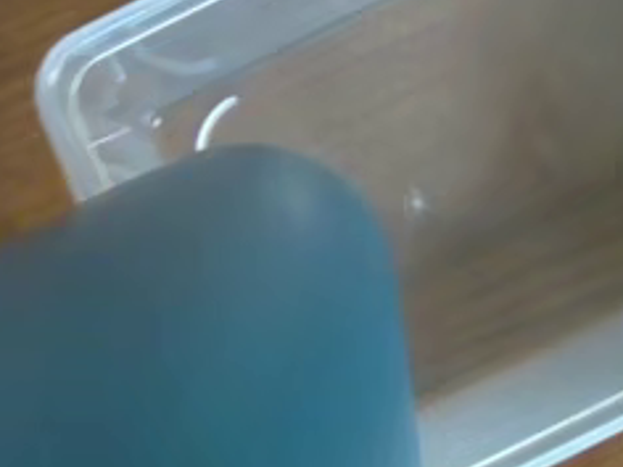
How far back from the lens is the spot at (91, 72)? Measure in centimetres.
=> approx. 28.0 cm
How far back from the lens is the spot at (397, 101)? Measure in centimetres.
=> approx. 36.6 cm
How far back from the lens is the spot at (558, 307)? Measure in centimetres.
=> approx. 36.3 cm
How far back from the lens is the spot at (465, 233)? Measure in centimetres.
=> approx. 36.5 cm
How far back from the lens is the spot at (608, 265)? Measure in centimetres.
=> approx. 36.2 cm
How far back from the lens is the spot at (415, 138)? Measure in centimetres.
=> approx. 36.6 cm
How much distance separates the camera from the spot at (283, 83)? Measure in centimetres.
=> approx. 36.9 cm
What's the length of the vector from the spot at (397, 101) to the spot at (558, 307)? Measure in centimetres.
=> approx. 11.2 cm
